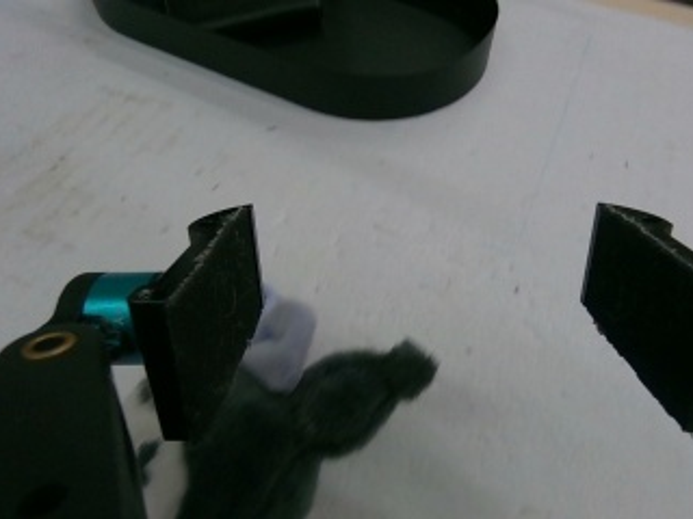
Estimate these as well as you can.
Q1. Check if point column 683, row 398 is closer to camera than point column 460, row 468.
1) Yes 2) No
A1. 1

Q2. How long would a straight line from point column 639, row 409 to point column 460, row 468 be?
1) 2.9 inches 2) 4.4 inches
A2. 1

Q3. Say which is more distant from the camera: point column 202, row 61 or point column 611, row 247.
1) point column 202, row 61 2) point column 611, row 247
A3. 1

Q4. Give me the depth of point column 297, row 135.
1) 10.3 inches 2) 4.7 inches 3) 2.2 inches 4) 1.0 inches
A4. 1

Q5. In terms of depth, which comes first from the camera: point column 639, row 409 or point column 358, row 221?
1) point column 639, row 409 2) point column 358, row 221
A5. 1

